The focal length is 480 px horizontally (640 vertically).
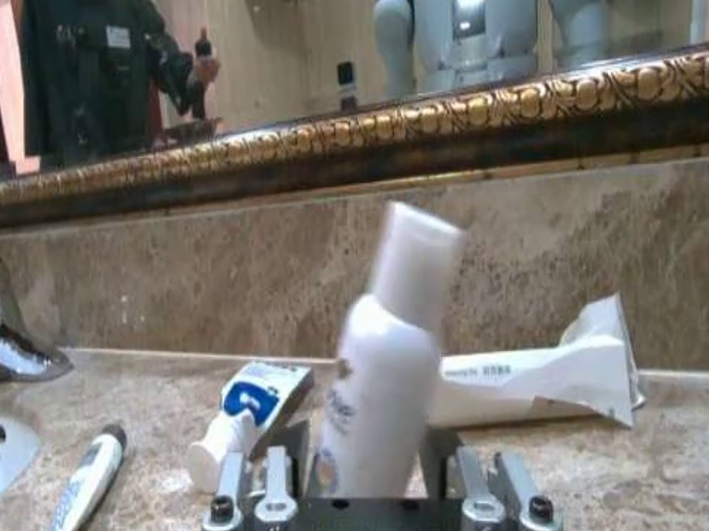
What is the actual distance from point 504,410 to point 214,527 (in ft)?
0.818

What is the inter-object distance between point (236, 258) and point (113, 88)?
4.041 feet

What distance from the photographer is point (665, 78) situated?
0.340 meters

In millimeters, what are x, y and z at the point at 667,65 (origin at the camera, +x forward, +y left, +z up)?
(338, -215, 103)

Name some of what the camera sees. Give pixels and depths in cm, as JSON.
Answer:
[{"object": "thin tube", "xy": [73, 493], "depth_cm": 29.6}, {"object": "small white bottle", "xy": [372, 360], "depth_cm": 17.0}, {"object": "flattened white tube", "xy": [533, 369], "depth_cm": 32.2}]

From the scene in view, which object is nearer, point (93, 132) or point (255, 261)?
point (255, 261)

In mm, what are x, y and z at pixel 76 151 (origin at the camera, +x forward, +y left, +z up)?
(1373, 813, 250)

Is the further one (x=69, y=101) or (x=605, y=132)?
(x=69, y=101)

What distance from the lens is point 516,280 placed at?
16.02 inches

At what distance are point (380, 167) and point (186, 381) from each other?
256 mm

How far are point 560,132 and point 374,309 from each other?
0.876 ft

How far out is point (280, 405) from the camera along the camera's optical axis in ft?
1.196

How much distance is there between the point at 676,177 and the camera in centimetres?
35.7

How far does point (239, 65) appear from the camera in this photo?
2.383 meters

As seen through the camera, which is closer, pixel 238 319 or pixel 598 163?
pixel 598 163

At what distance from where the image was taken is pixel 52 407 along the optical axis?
1.539 feet

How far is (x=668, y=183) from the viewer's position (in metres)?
0.359

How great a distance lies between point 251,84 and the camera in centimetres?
246.9
